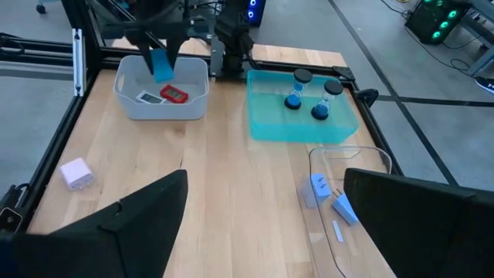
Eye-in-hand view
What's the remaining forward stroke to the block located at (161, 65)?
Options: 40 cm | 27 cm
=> 40 cm
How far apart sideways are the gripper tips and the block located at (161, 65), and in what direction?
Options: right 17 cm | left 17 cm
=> left 17 cm
